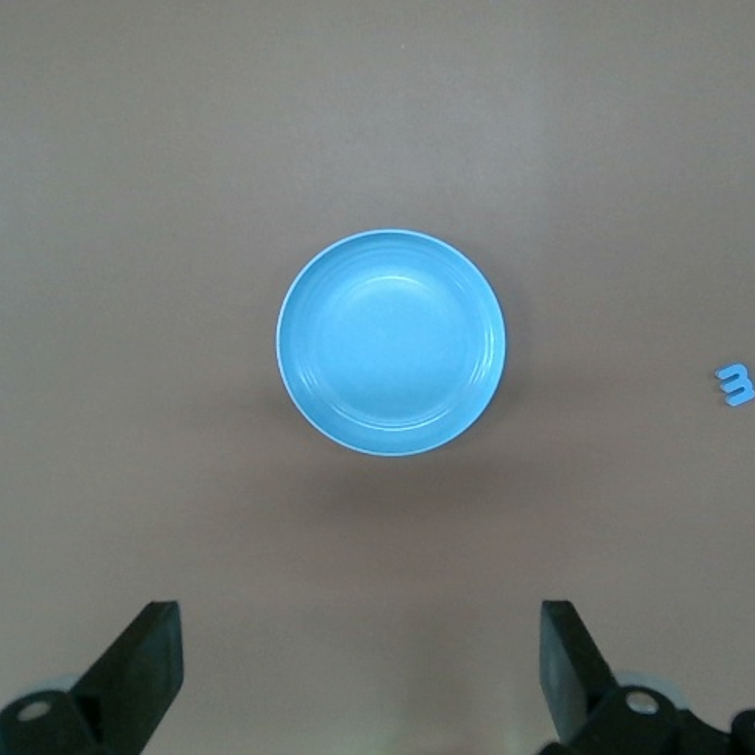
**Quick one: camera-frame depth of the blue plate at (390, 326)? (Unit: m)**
approx. 0.542 m

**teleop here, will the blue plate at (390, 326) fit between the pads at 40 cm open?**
yep

